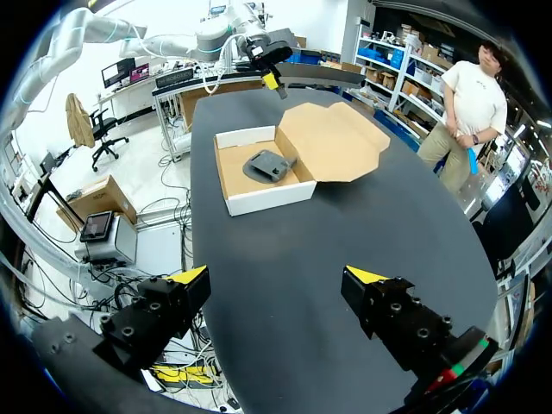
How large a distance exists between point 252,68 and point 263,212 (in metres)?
1.39

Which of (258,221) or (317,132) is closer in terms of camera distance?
(258,221)

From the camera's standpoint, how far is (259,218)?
27.9cm

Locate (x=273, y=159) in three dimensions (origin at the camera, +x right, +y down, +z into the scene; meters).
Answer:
(-0.008, -0.093, 0.341)

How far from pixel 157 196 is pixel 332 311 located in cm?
149.1

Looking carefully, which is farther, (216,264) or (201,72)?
(201,72)

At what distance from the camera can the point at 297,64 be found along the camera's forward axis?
145.1 centimetres

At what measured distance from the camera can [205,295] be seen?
0.323ft

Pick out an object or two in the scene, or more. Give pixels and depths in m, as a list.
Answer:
- tray (268, 198): 0.277 m

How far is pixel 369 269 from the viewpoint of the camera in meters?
0.24

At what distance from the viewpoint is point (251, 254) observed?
242 millimetres

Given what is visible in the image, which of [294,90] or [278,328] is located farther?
[294,90]

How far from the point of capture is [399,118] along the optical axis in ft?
6.64

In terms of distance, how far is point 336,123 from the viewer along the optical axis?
0.35 metres

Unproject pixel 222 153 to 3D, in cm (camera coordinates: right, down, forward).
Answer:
(-12.3, -12.0, 37.5)

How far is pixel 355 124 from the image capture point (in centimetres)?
33.4

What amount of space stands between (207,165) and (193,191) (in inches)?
2.94

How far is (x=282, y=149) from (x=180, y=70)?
135.8 centimetres
